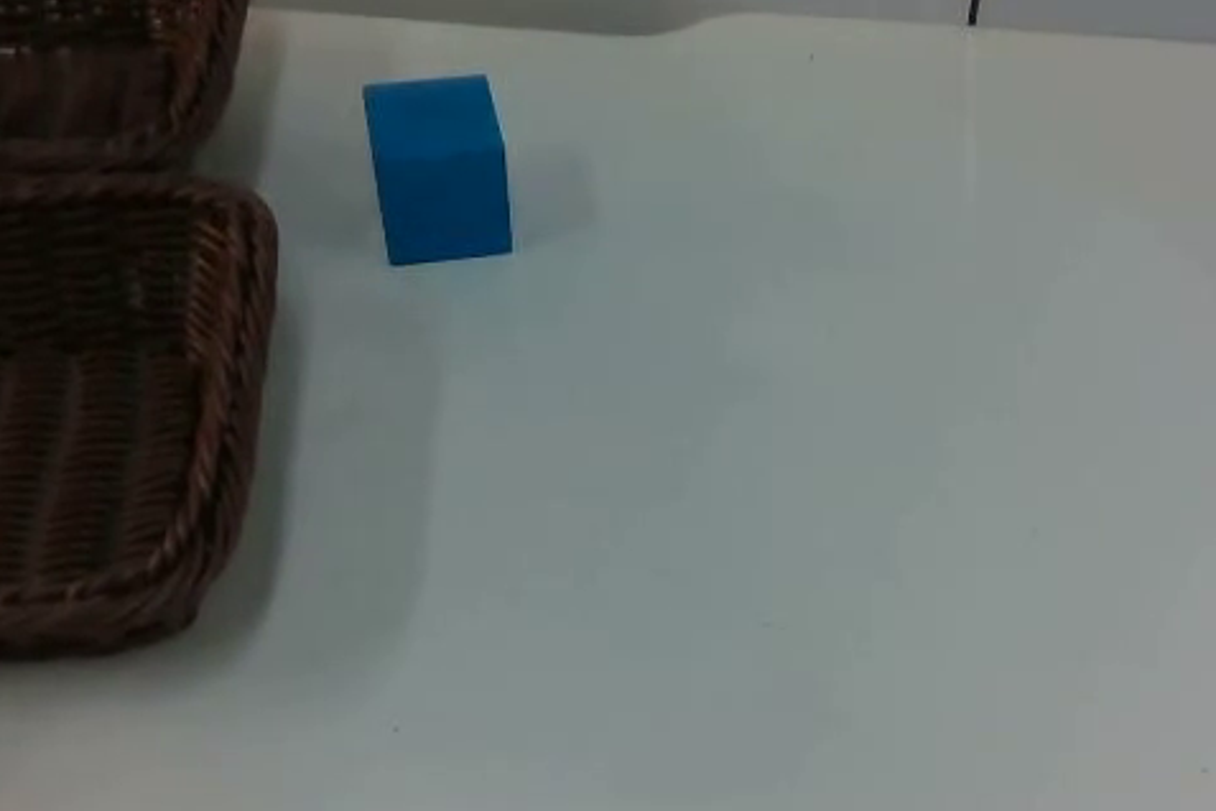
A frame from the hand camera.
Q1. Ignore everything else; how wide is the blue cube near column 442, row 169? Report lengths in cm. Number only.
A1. 4.9

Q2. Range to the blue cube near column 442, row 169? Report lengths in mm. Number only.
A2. 579

